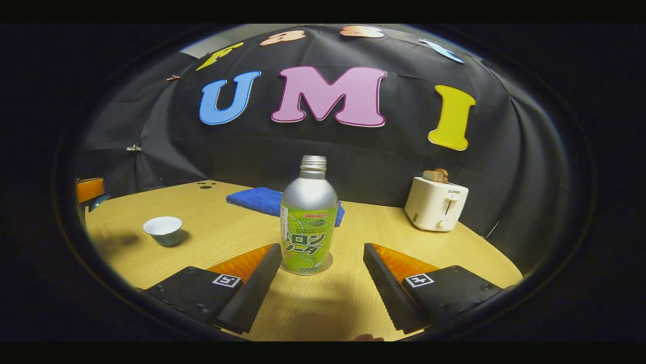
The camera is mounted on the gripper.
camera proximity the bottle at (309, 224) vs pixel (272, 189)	The bottle at (309, 224).
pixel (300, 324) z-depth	4.2 in.
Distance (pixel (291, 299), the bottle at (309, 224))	4.1 in.
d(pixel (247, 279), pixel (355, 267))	7.3 in.
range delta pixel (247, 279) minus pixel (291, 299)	-2.6 in.
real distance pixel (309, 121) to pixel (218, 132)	17.1 in.
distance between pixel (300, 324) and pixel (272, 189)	23.3 in.
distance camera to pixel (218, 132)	25.2 in.
